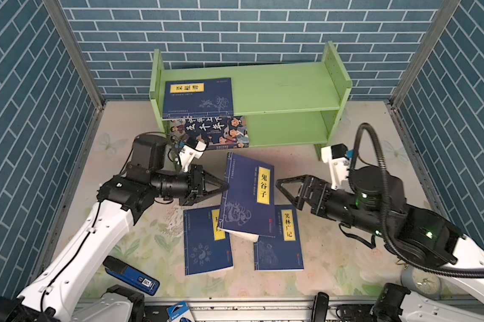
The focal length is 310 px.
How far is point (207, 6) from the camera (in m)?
0.975
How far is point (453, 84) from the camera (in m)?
0.955
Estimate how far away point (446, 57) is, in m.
0.992
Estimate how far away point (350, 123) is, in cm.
119.2
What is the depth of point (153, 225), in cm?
91.9
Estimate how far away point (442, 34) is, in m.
1.016
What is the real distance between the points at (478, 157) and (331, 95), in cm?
43.3
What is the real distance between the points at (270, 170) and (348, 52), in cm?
58.7
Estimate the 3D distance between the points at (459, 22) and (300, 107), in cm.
58.5
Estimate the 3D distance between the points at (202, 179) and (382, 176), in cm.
36.7
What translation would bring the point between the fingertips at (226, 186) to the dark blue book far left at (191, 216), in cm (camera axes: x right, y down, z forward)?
-11.1, 12.9, 21.1
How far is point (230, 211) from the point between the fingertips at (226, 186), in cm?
5.5
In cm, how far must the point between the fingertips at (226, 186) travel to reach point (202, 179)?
6.9
